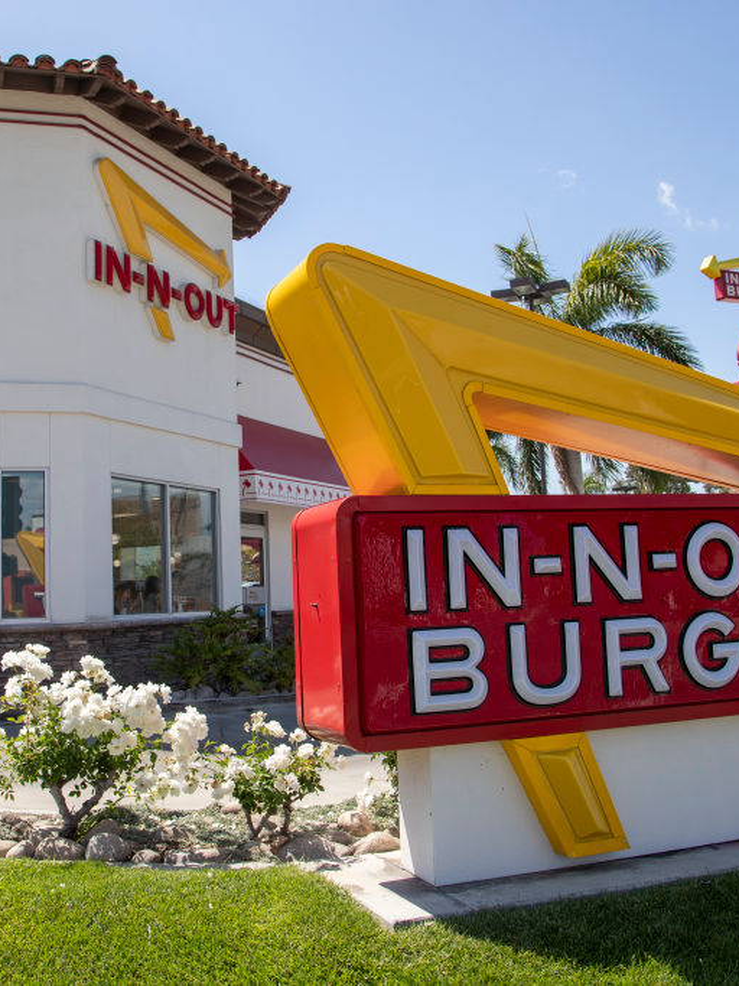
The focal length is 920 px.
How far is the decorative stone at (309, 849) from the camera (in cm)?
523.8
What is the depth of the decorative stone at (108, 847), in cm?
505.9
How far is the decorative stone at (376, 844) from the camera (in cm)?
535.5
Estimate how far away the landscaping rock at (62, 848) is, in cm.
507.4
